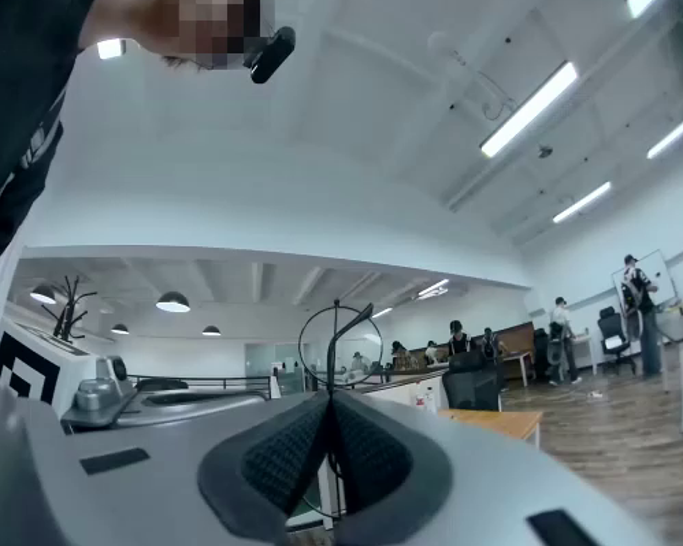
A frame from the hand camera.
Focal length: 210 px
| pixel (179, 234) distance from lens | 136 centimetres |
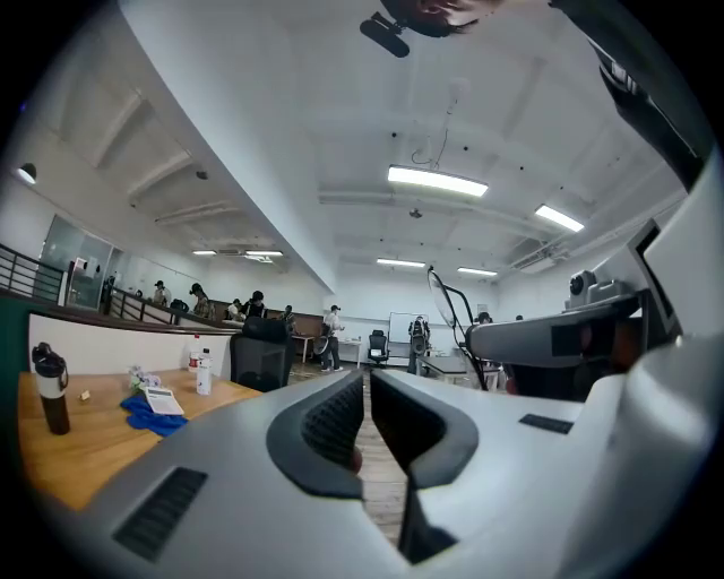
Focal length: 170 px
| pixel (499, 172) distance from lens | 193 centimetres |
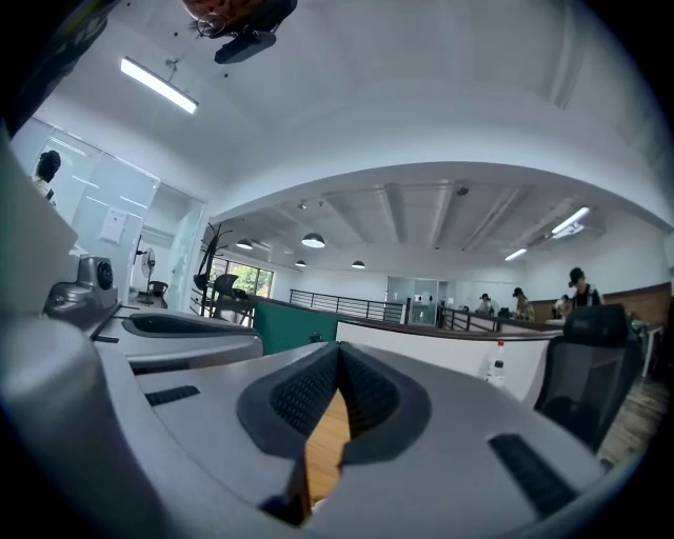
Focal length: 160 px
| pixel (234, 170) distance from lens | 237 centimetres |
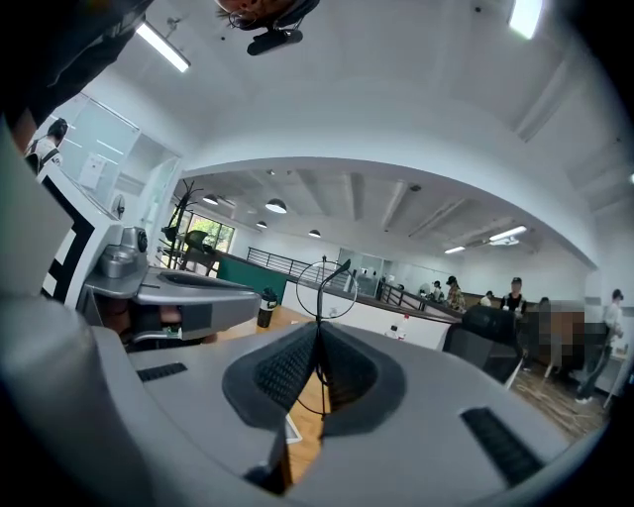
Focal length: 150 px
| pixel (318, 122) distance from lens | 136 centimetres |
